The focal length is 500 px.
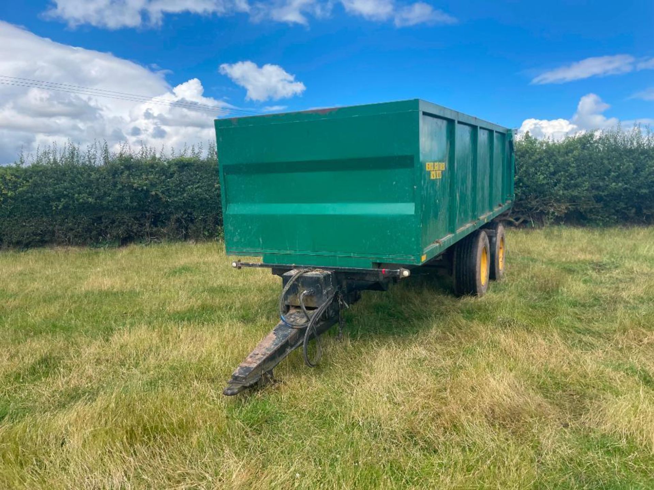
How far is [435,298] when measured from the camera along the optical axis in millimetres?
5973

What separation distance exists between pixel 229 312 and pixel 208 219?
6.62m

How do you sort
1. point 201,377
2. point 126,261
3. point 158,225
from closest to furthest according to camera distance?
point 201,377 < point 126,261 < point 158,225

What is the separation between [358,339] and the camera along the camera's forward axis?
182 inches

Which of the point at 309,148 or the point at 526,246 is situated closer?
the point at 309,148

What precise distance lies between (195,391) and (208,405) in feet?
0.93

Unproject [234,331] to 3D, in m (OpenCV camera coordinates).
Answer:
(-0.90, 0.84, 4.82)

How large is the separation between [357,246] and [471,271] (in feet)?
7.35

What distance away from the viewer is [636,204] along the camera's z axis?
12461 millimetres

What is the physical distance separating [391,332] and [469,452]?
2122 mm

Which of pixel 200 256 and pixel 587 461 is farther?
pixel 200 256

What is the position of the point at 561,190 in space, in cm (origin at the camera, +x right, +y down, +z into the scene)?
(581, -136, 1230)

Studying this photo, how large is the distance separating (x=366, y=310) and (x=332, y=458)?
285cm

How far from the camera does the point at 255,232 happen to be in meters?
4.50

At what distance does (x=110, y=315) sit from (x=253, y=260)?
101 inches

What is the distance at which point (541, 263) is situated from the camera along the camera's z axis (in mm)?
8188

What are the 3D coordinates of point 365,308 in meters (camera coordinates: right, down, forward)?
(0.44, 0.72, 5.64)

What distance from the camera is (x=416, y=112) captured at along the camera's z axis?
368cm

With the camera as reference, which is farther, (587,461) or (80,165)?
(80,165)

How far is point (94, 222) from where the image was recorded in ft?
37.1

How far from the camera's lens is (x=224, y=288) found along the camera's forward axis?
22.6ft

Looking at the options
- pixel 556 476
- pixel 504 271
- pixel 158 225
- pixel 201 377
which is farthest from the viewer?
pixel 158 225

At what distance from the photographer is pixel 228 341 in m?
4.56
